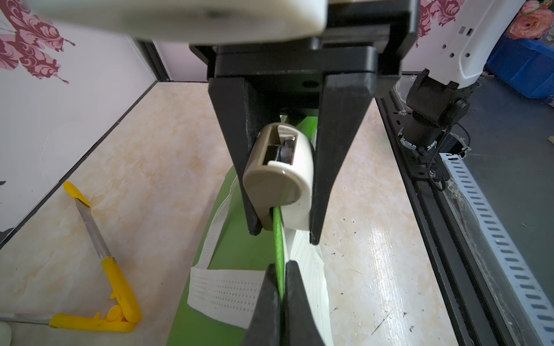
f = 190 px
> What would you say the width of the beige-and-cream stapler near (279, 176) is, in mm? Number only.
31
